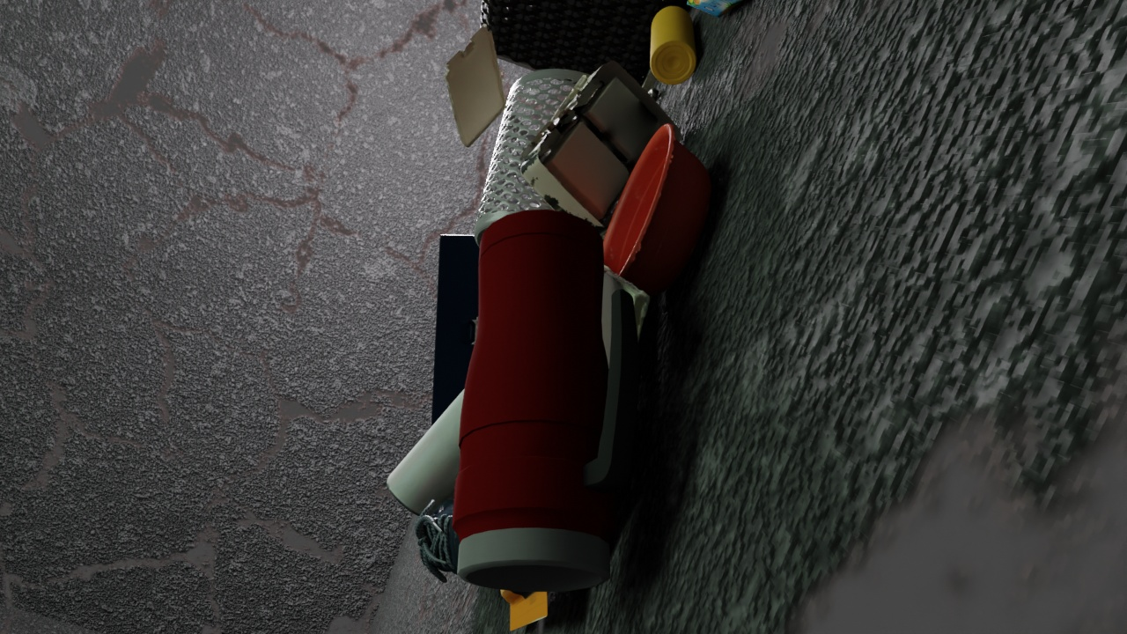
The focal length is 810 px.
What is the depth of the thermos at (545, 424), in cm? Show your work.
Edge pixels: (536, 210), (536, 591)
Actual size parallel to the image plane ~ 20.7 cm
Size in the image = 591 - 210 = 381 px
Distance from the camera = focal length * actual size / size in the image = 810 * 20.7 / 381 = 44.0 cm
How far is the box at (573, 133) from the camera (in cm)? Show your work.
Edge pixels: (458, 127), (673, 127)
Actual size parallel to the image plane ~ 18.1 cm
Size in the image = 673 - 458 = 215 px
Distance from the camera = focal length * actual size / size in the image = 810 * 18.1 / 215 = 68.2 cm
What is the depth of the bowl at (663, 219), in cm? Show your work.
Edge pixels: (675, 128), (607, 267)
Actual size parallel to the image plane ~ 10.7 cm
Size in the image = sqrt((675 - 607)**2 + (267 - 128)**2) = 155 px
Distance from the camera = focal length * actual size / size in the image = 810 * 10.7 / 155 = 55.9 cm
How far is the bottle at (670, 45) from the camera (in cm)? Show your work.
Edge pixels: (673, 5), (672, 85)
Actual size parallel to the image plane ~ 7.9 cm
Size in the image = sqrt((673 - 672)**2 + (85 - 5)**2) = 80 px
Distance from the camera = focal length * actual size / size in the image = 810 * 7.9 / 80 = 80.0 cm
